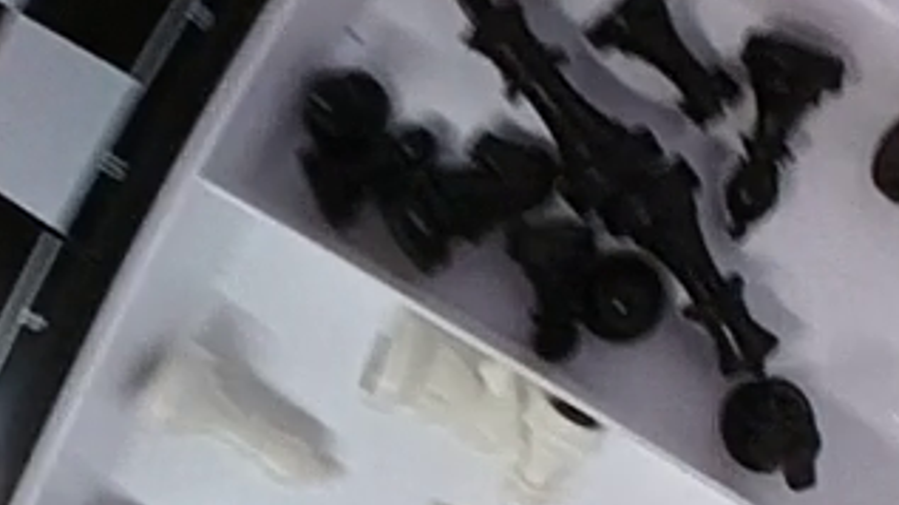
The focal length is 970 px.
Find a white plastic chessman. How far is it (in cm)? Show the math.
Pixel: (197, 395)
Opposite edges: (148, 373), (321, 445)
Size in the image = √((321 - 148)² + (445 - 373)²) = 187 px
Real size ≈ 3.6 cm
Distance from the camera = focal length × real size / size in the image = 970 × 3.6 / 187 = 18.7 cm
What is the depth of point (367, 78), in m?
0.17
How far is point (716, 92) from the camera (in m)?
0.16
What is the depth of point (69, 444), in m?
0.16
